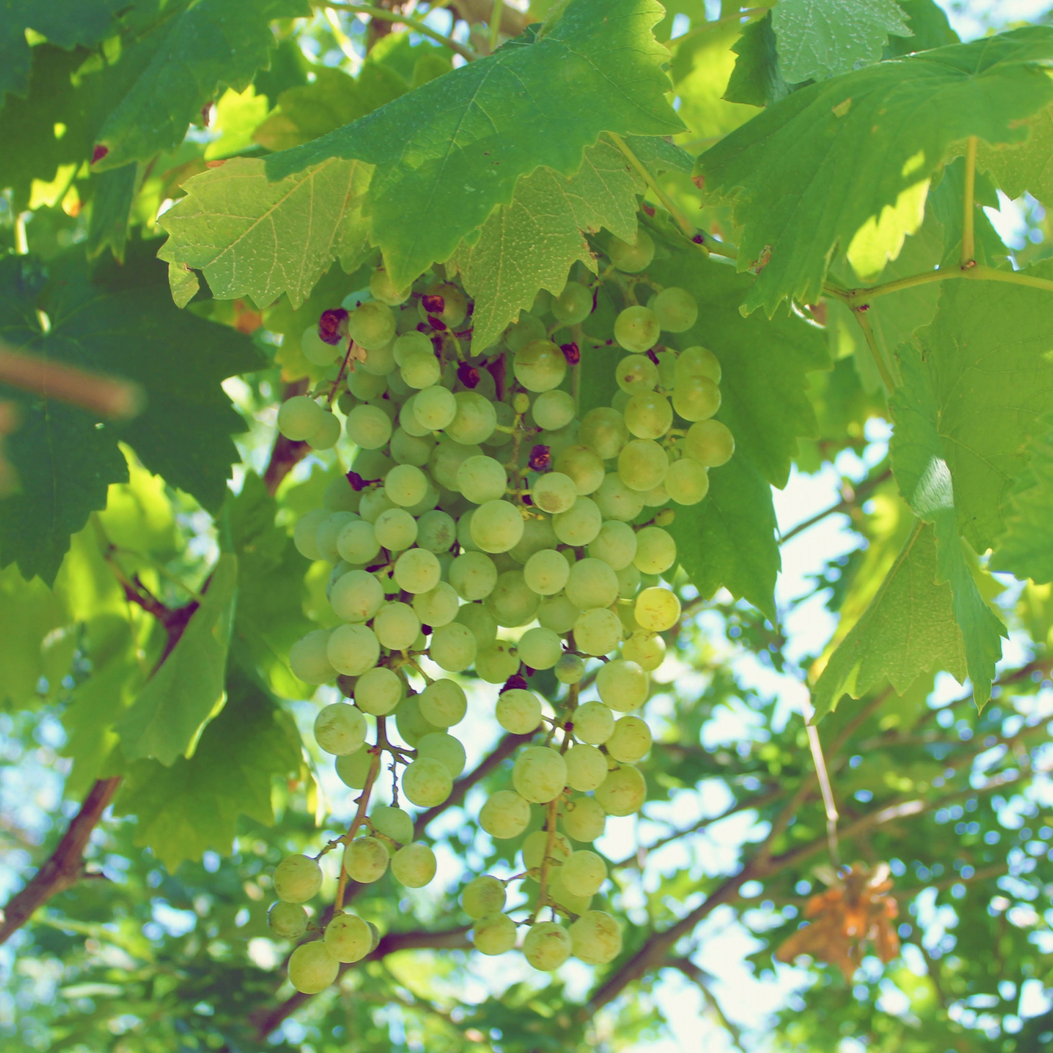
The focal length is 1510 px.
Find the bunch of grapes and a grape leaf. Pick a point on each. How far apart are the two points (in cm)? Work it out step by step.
Bunch of grapes: pixel (497, 582), depth ≈ 52.2 cm
Grape leaf: pixel (937, 506), depth ≈ 49.0 cm
Difference in the image plane ≈ 14.6 cm
Depth difference = 52.2 − 49.0 = 3.2 cm
Distance = √(difference in the image plane² + depth difference²) = √(14.6² + 3.2²) = 14.9 cm
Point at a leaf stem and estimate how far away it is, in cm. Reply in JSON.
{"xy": [969, 205], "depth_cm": 50.2}
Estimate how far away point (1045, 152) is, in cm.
52.2
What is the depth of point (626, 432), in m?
0.539
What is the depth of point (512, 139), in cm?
46.8
